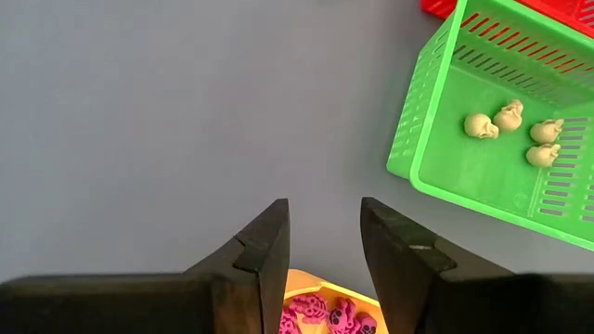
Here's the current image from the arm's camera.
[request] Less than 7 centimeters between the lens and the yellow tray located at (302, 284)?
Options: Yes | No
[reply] No
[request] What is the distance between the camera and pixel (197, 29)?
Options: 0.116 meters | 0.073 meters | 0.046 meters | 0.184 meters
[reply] 0.184 meters
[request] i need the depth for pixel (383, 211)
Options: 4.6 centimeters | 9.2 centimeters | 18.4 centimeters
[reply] 9.2 centimeters
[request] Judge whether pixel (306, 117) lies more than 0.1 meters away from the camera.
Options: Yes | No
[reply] Yes
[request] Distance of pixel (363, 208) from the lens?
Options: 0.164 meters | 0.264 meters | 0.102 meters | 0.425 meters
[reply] 0.102 meters
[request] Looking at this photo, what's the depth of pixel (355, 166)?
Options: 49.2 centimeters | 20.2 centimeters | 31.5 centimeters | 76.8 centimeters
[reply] 20.2 centimeters
